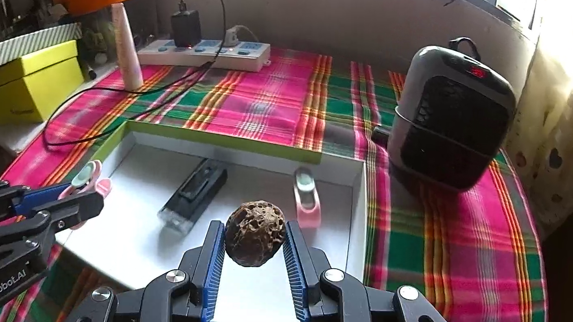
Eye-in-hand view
- If this image were displayed mirrored, would the part of the yellow box @ x=44, y=95 show up on the right or left half?
- right
- In a depth map from this camera where larger values mean farther, would the rough brown walnut @ x=256, y=227 have a larger value than the white power strip @ x=249, y=56?
- no
